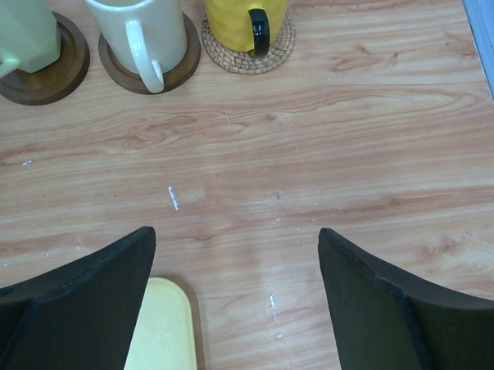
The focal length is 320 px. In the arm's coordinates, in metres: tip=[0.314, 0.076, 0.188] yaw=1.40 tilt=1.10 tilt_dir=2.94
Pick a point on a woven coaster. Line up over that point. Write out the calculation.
Woven coaster: at (233, 61)
Going straight down, the gripper lands at: (234, 254)
Gap right in the picture ≈ -0.003 m
Gap up in the picture ≈ 0.211 m
Picture right, in the arm's axes = (cos(yaw), sin(yaw)) = (cos(1.40), sin(1.40)) = (0.170, 0.985)
Picture up, in the arm's axes = (-sin(yaw), cos(yaw)) = (-0.985, 0.170)
Move = gap right · picture right + gap up · picture up = -0.003 · (0.170, 0.985) + 0.211 · (-0.985, 0.170) = (-0.208, 0.033) m
Goal = tip + move = (0.314, 0.076) + (-0.208, 0.033) = (0.106, 0.109) m
Distance to move = √((-0.208)² + 0.033²) = 0.211 m
Already lined up (within 0.02 m)? 0.211 ≥ 0.02, so no
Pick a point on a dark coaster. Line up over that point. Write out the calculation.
Dark coaster: at (44, 86)
Going straight down, the gripper lands at: (234, 254)
Gap right in the picture ≈ -0.202 m
Gap up in the picture ≈ 0.172 m
Picture right, in the arm's axes = (cos(yaw), sin(yaw)) = (cos(1.40), sin(1.40)) = (0.170, 0.985)
Picture up, in the arm's axes = (-sin(yaw), cos(yaw)) = (-0.985, 0.170)
Move = gap right · picture right + gap up · picture up = -0.202 · (0.170, 0.985) + 0.172 · (-0.985, 0.170) = (-0.204, -0.170) m
Goal = tip + move = (0.314, 0.076) + (-0.204, -0.170) = (0.110, -0.094) m
Distance to move = √((-0.204)² + (-0.170)²) = 0.266 m
Already lined up (within 0.02 m)? 0.266 ≥ 0.02, so no
